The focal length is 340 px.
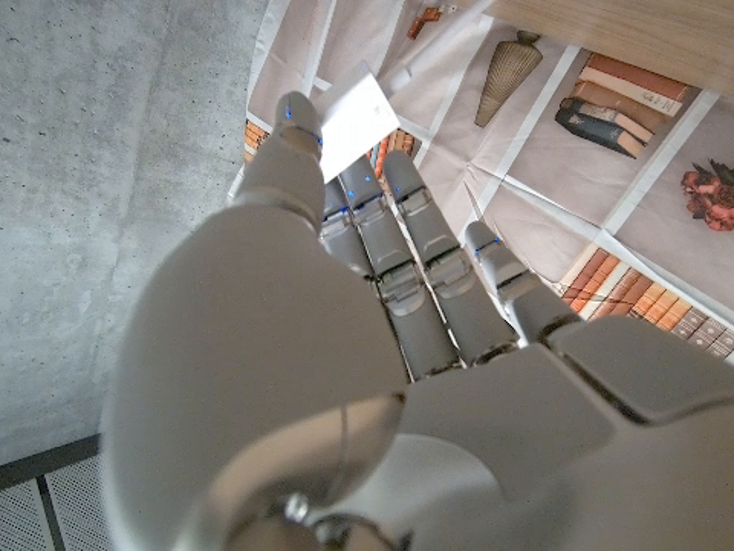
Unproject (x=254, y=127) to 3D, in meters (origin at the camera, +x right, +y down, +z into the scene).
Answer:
(-0.279, -0.341, 0.895)

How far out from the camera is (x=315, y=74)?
0.794 metres

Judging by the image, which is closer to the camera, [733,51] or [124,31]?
[733,51]

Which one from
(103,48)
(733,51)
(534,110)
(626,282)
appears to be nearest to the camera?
(733,51)

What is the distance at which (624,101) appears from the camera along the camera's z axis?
1.370 feet

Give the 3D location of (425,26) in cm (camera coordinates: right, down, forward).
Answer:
(10.6, -40.1, 60.2)

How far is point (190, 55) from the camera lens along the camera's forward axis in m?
0.880

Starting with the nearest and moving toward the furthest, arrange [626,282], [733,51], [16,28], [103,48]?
[733,51] → [626,282] → [16,28] → [103,48]

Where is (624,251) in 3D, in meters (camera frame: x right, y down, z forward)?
(0.335, -0.028, 0.417)

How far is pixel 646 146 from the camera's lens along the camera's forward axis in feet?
1.325

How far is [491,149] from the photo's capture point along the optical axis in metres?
0.530

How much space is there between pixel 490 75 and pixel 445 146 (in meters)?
0.115

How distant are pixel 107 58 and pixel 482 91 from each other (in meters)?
0.794

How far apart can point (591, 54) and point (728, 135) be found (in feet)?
0.613

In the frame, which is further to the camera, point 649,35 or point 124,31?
point 124,31

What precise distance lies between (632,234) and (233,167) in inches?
41.46

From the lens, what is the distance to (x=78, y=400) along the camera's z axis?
3.809 feet

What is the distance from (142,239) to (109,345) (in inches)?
13.91

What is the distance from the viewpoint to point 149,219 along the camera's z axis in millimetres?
1016

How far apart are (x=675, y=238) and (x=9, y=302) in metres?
1.334

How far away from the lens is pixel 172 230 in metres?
1.076

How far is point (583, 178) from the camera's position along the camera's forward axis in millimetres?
447

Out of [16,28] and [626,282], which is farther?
[16,28]
